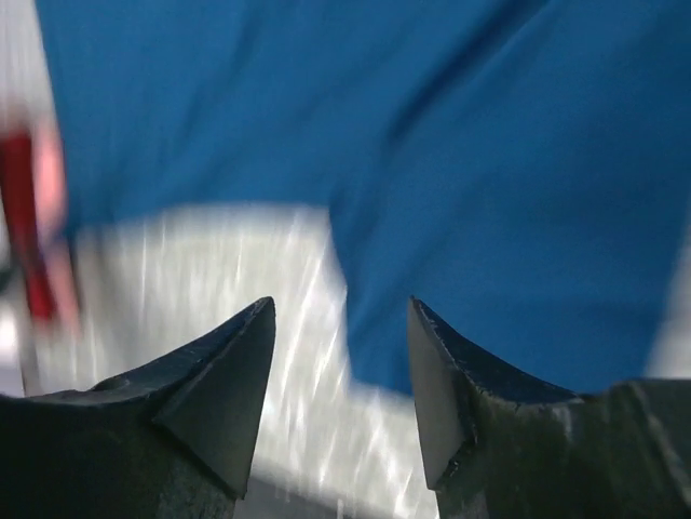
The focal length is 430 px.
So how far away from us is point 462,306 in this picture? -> 0.233 m.
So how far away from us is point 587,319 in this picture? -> 0.201 m.
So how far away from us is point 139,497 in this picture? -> 0.063 m.
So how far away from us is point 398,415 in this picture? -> 0.269 m.
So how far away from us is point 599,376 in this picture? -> 0.201 m.
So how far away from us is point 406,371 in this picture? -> 0.259 m.
